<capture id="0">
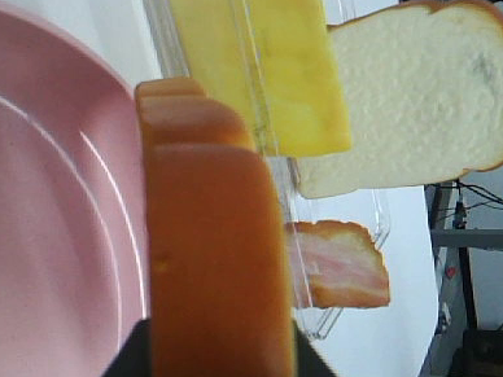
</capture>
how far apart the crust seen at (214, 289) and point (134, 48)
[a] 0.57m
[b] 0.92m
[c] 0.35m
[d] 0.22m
d
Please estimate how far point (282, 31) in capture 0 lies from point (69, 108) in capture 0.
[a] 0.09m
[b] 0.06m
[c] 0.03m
a
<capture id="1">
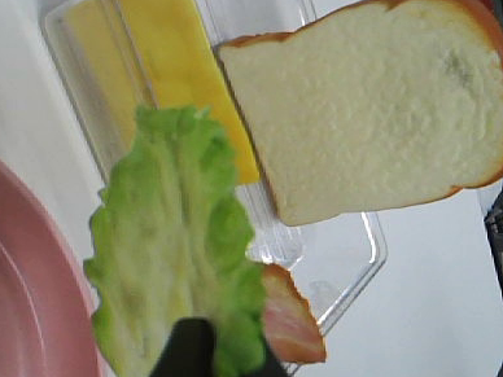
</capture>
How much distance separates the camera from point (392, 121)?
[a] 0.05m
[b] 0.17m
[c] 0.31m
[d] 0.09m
c
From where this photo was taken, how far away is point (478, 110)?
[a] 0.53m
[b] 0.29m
b
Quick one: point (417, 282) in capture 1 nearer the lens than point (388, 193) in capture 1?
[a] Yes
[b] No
b
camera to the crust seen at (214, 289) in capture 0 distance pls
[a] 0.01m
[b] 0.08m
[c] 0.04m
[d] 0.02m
b
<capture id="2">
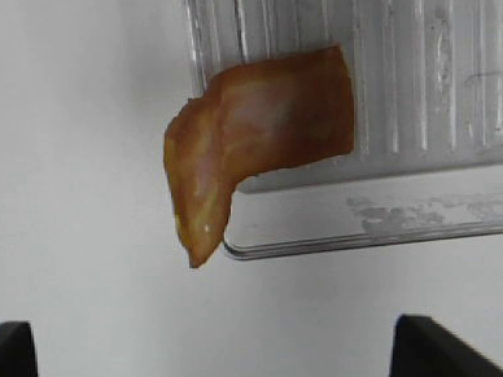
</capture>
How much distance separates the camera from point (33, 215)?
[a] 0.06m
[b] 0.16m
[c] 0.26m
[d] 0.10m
c
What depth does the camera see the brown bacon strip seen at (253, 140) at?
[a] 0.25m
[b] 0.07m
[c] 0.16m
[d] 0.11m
a
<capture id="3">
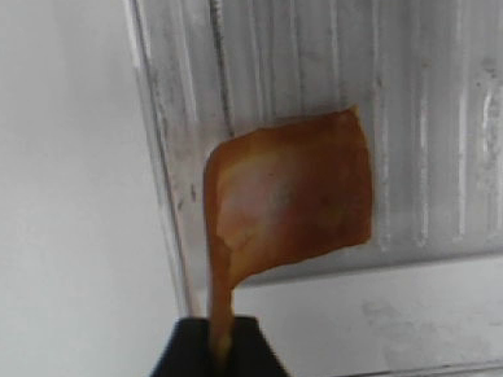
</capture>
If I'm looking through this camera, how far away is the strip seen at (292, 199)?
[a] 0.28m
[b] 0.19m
b
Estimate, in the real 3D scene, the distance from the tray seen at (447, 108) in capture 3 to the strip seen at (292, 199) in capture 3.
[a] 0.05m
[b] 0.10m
a
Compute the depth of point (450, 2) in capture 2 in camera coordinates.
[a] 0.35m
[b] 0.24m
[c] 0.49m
b
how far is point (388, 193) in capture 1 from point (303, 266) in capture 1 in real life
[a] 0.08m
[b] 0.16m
a
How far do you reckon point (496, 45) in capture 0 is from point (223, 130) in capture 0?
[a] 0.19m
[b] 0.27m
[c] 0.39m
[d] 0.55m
b
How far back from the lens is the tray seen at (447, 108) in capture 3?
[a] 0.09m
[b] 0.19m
b
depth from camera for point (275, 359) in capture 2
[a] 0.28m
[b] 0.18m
a
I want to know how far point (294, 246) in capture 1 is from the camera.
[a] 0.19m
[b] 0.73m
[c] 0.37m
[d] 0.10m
c
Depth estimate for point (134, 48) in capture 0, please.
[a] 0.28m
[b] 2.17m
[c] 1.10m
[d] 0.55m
a
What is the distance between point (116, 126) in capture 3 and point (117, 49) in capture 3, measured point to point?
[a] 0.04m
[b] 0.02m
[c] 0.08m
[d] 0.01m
b
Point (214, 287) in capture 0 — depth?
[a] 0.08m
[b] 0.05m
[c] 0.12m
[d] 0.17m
a
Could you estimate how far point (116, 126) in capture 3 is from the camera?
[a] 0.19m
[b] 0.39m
a
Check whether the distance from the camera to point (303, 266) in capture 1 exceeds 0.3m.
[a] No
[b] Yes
b
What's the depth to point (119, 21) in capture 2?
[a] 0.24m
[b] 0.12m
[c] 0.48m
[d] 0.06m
a
